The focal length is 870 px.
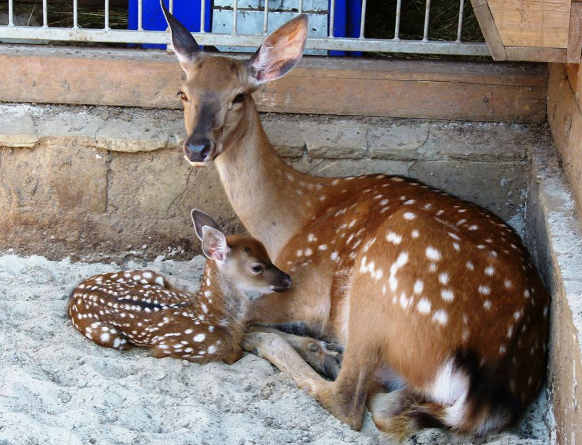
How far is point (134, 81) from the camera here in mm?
5359

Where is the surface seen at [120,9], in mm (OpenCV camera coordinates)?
(-1381, -1722, 7011)

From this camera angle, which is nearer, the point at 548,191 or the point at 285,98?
the point at 548,191

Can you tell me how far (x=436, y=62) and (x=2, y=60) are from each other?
2708 millimetres

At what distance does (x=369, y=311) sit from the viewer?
13.2 ft

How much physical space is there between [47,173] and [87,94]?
549mm

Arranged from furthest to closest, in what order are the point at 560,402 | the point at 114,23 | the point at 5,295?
the point at 114,23
the point at 5,295
the point at 560,402

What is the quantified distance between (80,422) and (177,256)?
6.23ft

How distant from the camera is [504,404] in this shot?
3.60 metres

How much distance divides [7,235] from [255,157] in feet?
5.73

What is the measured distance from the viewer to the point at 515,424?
3698mm

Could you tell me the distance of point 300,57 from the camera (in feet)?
14.8

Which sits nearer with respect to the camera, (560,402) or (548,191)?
(560,402)

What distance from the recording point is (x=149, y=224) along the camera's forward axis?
5.43m

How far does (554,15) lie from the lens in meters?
4.05

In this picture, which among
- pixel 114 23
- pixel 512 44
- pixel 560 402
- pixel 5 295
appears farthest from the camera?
pixel 114 23

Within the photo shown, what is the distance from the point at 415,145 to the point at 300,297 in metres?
1.26

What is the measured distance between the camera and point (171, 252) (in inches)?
216

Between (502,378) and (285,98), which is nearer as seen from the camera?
(502,378)

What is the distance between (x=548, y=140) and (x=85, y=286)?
282 cm

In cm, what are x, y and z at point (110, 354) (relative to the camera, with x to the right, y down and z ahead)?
(-91, 67, 437)

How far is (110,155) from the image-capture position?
5252 mm

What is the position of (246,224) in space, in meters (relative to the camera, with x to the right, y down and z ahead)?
(-0.25, 0.01, 4.84)
